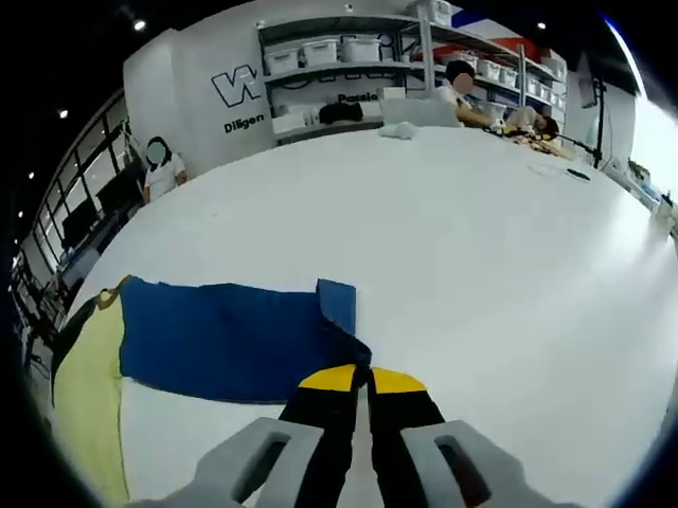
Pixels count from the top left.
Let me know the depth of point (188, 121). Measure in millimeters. approximately 1539 millimetres
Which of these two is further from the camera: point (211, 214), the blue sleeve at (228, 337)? point (211, 214)
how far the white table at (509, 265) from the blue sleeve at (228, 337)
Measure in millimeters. approximately 274 millimetres
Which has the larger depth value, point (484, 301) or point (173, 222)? point (173, 222)
